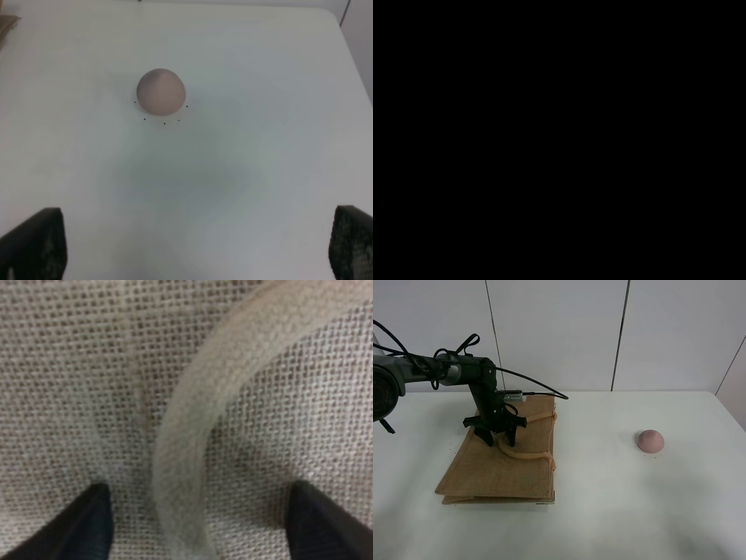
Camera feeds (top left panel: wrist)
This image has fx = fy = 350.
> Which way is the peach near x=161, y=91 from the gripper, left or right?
Confirmed: left.
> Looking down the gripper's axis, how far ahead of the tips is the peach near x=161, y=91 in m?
0.359 m from the fingertips.
